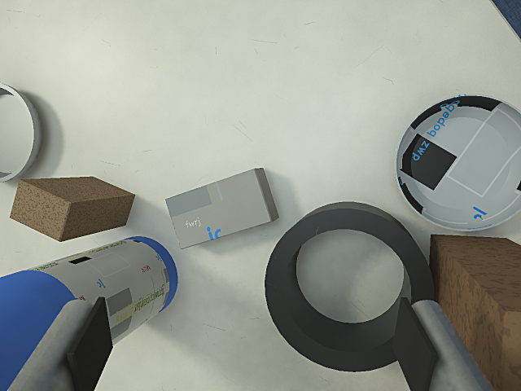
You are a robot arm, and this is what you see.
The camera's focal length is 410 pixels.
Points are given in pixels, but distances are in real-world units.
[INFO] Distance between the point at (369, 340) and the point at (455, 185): 11.6 cm
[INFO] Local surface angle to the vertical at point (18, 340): 28 deg
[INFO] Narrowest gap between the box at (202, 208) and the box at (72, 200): 3.8 cm
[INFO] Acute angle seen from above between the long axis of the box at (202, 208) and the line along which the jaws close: 19 deg
